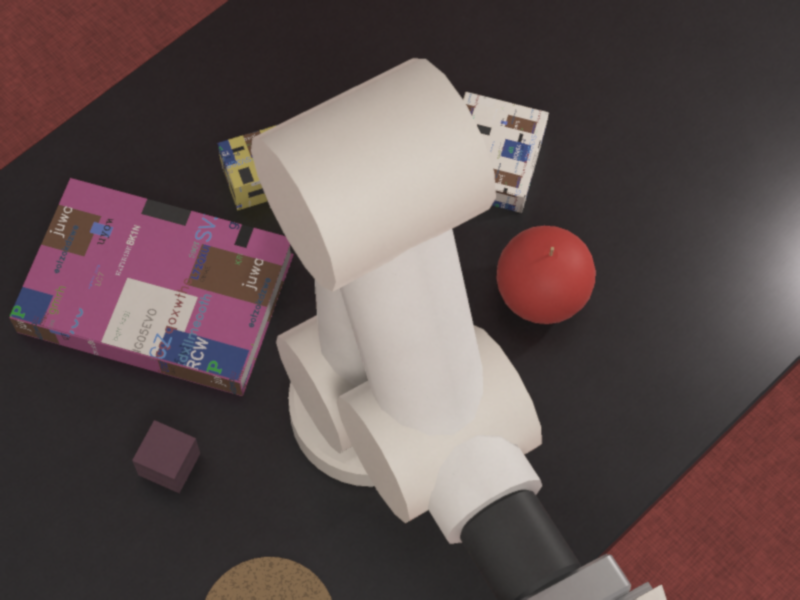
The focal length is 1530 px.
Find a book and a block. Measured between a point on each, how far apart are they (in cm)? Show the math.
Book: pixel (154, 286), depth ≈ 117.3 cm
Block: pixel (166, 456), depth ≈ 111.0 cm
Difference across the image ≈ 12.6 cm
Depth difference = 117.3 - 111.0 = 6.3 cm
Straight-line distance = sqrt(difference across the image^2 + depth difference^2) = sqrt(12.6^2 + 6.3^2) = 14.1 cm
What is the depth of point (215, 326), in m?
1.160
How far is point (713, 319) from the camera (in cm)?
120.3
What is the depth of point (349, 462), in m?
1.110
